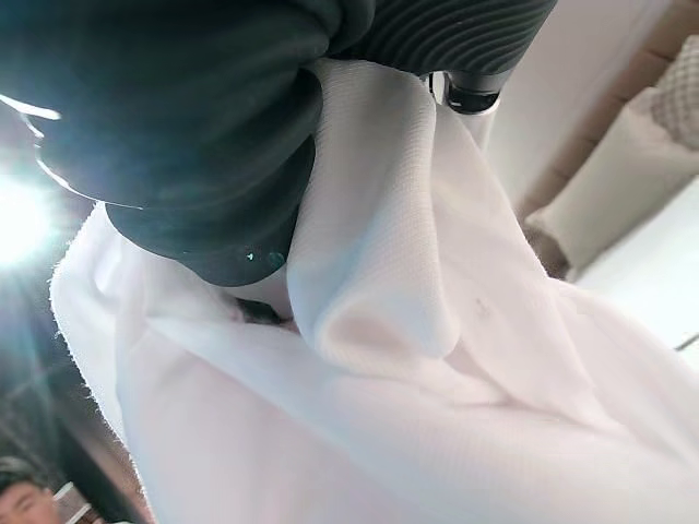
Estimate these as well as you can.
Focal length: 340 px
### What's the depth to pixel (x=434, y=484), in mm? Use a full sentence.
Pixel (x=434, y=484) has a depth from the camera of 90 mm.

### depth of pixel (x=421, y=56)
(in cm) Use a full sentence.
The camera sees pixel (x=421, y=56) at a depth of 7.4 cm.

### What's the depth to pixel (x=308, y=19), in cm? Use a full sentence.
Pixel (x=308, y=19) lies at roughly 4.6 cm from the camera.

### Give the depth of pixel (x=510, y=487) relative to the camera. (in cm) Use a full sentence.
Along the camera's viewing axis, pixel (x=510, y=487) is 8.6 cm out.

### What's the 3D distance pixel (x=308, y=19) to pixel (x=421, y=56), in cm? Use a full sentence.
Going straight from pixel (x=308, y=19) to pixel (x=421, y=56) covers 3.8 cm.

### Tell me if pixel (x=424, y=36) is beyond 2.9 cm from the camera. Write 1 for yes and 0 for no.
1

